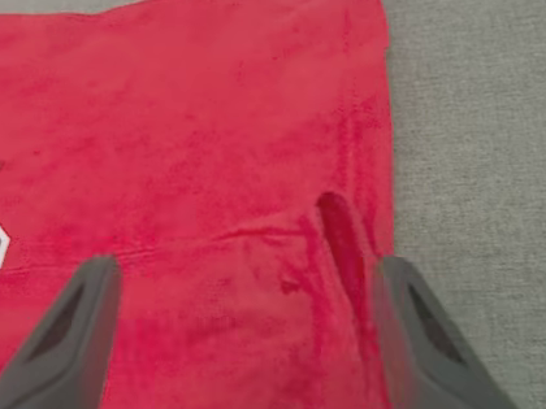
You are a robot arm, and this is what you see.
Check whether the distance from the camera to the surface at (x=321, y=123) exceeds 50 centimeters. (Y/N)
N
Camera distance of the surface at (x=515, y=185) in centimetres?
22.2 centimeters
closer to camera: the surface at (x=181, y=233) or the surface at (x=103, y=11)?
the surface at (x=181, y=233)
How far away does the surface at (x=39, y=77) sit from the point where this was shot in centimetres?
29.3 centimeters
